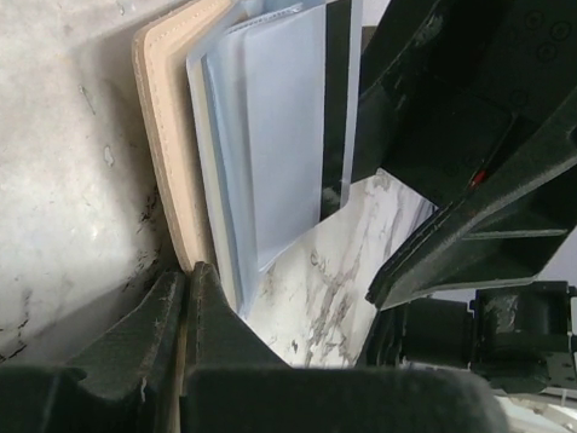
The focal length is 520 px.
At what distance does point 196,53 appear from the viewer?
129 millimetres

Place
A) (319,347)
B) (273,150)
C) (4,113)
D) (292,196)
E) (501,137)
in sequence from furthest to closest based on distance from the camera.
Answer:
(319,347) → (501,137) → (292,196) → (273,150) → (4,113)

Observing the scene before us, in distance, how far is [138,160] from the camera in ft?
0.430

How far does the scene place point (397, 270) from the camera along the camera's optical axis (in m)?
0.173

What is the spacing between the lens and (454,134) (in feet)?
0.750

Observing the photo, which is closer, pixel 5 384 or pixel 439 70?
pixel 5 384

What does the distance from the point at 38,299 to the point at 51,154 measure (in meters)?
0.030

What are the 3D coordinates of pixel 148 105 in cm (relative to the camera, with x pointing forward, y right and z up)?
(11.7, -3.2, 2.5)

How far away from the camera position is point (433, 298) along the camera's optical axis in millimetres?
519

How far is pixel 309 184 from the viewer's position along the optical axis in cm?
19.7

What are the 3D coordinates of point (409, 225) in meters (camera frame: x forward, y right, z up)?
(0.611, 0.132, -0.010)

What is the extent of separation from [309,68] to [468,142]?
0.090 meters

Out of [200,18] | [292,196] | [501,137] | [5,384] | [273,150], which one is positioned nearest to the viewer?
[5,384]

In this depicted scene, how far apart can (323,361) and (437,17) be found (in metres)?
0.196

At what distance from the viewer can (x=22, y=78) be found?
0.094 meters

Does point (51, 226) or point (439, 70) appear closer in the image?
point (51, 226)

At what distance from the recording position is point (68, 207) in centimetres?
10.8

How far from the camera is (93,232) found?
0.117 m

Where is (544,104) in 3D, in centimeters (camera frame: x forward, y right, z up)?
(20.5, 9.2, 4.1)

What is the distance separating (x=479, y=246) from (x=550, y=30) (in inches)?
3.16

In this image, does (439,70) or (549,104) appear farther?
(439,70)

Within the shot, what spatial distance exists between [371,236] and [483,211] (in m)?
0.242

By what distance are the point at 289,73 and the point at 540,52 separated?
100 mm
